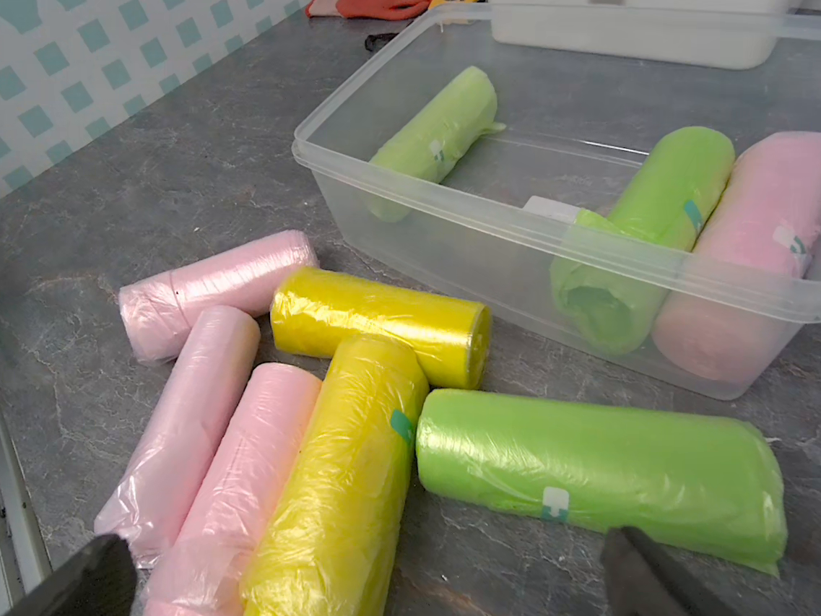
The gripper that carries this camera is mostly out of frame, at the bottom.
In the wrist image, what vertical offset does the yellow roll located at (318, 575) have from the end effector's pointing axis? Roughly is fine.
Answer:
down 0.09 metres
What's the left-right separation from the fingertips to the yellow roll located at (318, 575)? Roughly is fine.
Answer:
left 0.02 metres
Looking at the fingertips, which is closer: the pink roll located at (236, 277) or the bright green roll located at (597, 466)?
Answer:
the bright green roll
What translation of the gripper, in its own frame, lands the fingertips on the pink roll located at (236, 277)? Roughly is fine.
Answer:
left 0.09 metres; down 0.05 metres; forward 0.24 metres
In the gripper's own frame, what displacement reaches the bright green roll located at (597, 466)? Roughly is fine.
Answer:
right 0.10 metres; down 0.06 metres; forward 0.09 metres
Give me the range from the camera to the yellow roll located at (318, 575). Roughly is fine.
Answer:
~0.19 metres
